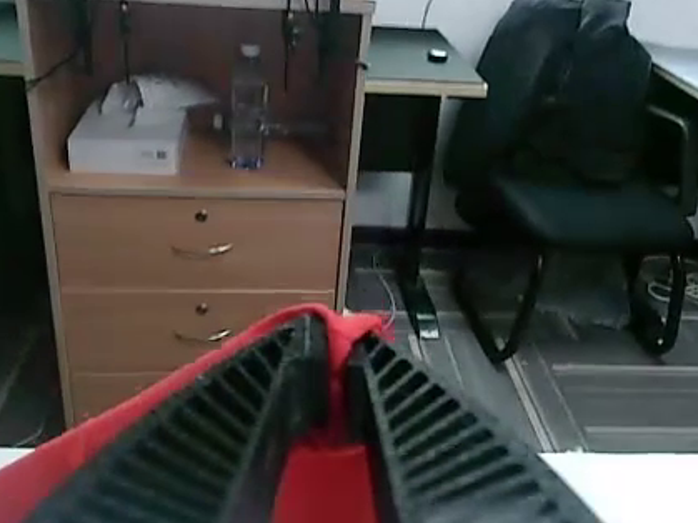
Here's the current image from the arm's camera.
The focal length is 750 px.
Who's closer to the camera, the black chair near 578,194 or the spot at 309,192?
the spot at 309,192
